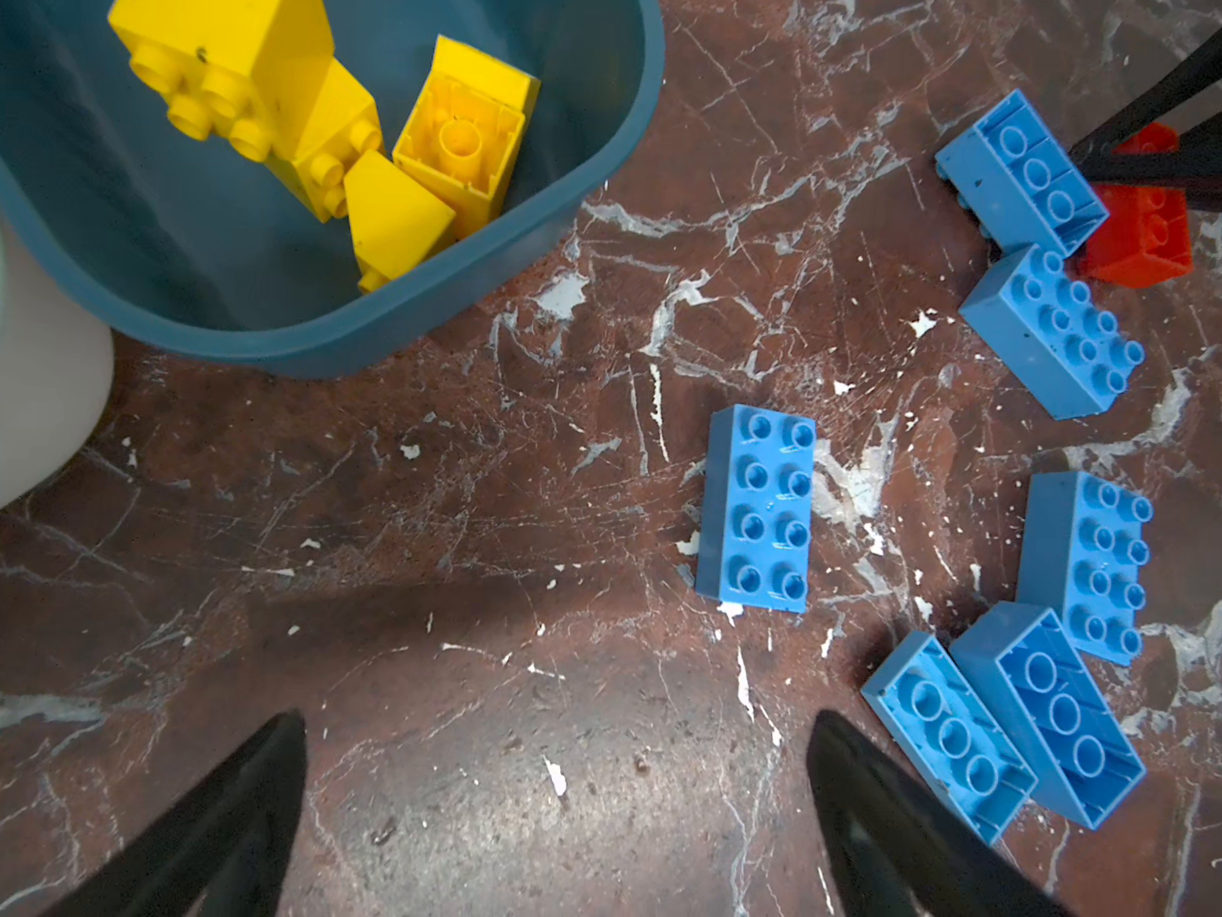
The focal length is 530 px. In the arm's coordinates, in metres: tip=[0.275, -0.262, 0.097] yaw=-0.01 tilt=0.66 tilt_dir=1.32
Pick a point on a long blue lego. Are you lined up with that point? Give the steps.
Long blue lego: at (922, 698)
Where the gripper would land, going straight down: (502, 652)
Offset right in the picture ≈ 0.156 m
Offset up in the picture ≈ -0.020 m
Picture right, in the arm's axes = (cos(yaw), sin(yaw)) = (cos(-0.01), sin(-0.01)) = (1.000, -0.010)
Picture up, in the arm's axes = (-sin(yaw), cos(yaw)) = (0.010, 1.000)
Move = offset right · picture right + offset up · picture up = 0.156 · (1.000, -0.010) + (-0.020) · (0.010, 1.000) = (0.156, -0.022) m
Goal = tip + move = (0.275, -0.262) + (0.156, -0.022) = (0.431, -0.284) m
Length of the move = √(0.156² + (-0.022)²) = 0.158 m
Lined up (within 0.02 m)? 0.158 ≥ 0.02, so no
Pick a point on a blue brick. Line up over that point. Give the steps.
Blue brick: at (1016, 656)
Where the gripper would land, going straight down: (502, 652)
Offset right in the picture ≈ 0.187 m
Offset up in the picture ≈ -0.005 m
Picture right, in the arm's axes = (cos(yaw), sin(yaw)) = (cos(-0.01), sin(-0.01)) = (1.000, -0.010)
Picture up, in the arm's axes = (-sin(yaw), cos(yaw)) = (0.010, 1.000)
Move = offset right · picture right + offset up · picture up = 0.187 · (1.000, -0.010) + (-0.005) · (0.010, 1.000) = (0.187, -0.007) m
Goal = tip + move = (0.275, -0.262) + (0.187, -0.007) = (0.462, -0.269) m
Length of the move = √(0.187² + (-0.007)²) = 0.187 m
Lined up already (within 0.02 m)? 0.187 ≥ 0.02, so no
